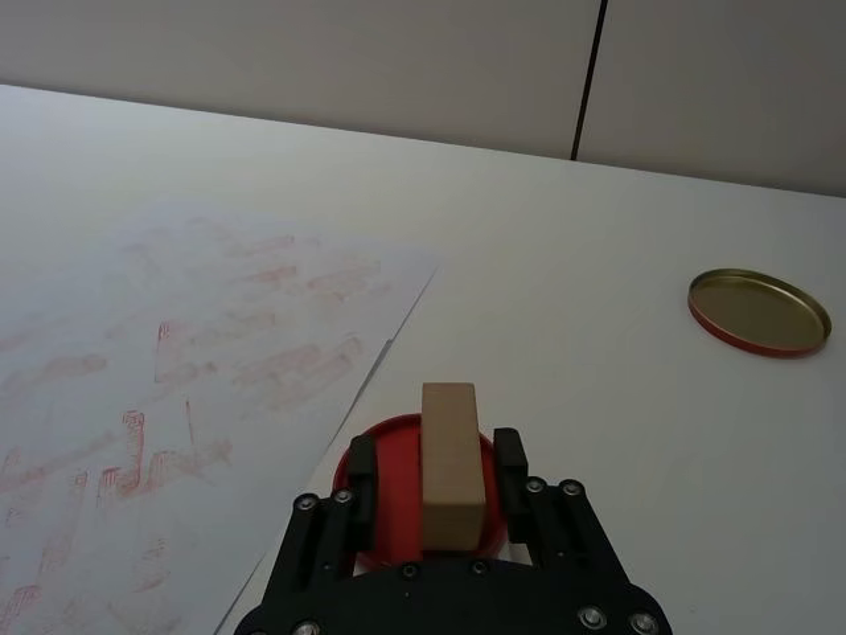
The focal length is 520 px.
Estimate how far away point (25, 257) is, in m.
0.31
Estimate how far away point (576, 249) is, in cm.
32.1
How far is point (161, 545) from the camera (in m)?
0.18
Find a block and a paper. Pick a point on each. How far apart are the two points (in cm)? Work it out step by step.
Block: pixel (451, 450), depth: about 16.2 cm
Paper: pixel (183, 376), depth: about 24.4 cm
Gap in the image plane: about 12.2 cm
Depth gap = 24.4 - 16.2 = 8.2 cm
Distance = sqrt(gap in the image plane^2 + depth gap^2) = sqrt(12.2^2 + 8.2^2) = 14.7 cm
